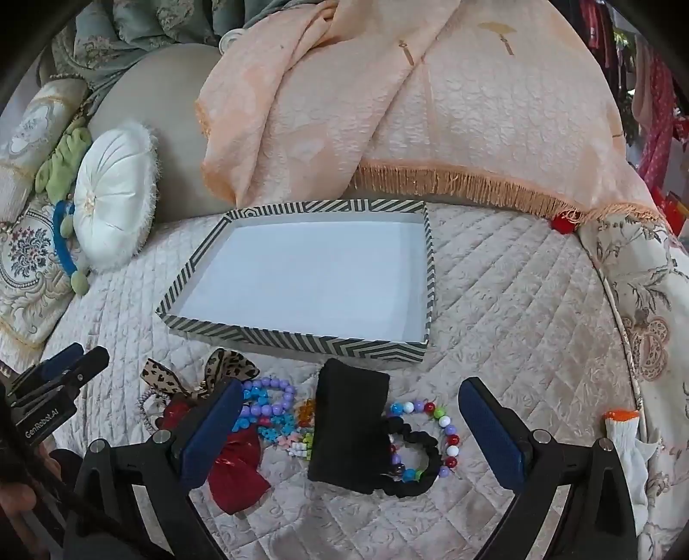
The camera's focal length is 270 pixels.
Input: Estimate depth: the black scrunchie @ 416,461.
Output: 17.9cm.
Input: Tell me how far into the scene the black pouch @ 349,427 sits, measured from the camera.
Output: 16.4cm.
Input: For my depth test, please say which of the spot at 352,238 and the striped tray @ 297,338 is the farther object.
Output: The spot at 352,238.
Input: How far away does the spot at 347,383 sit from the point where this was shot?
Output: 19.4cm.
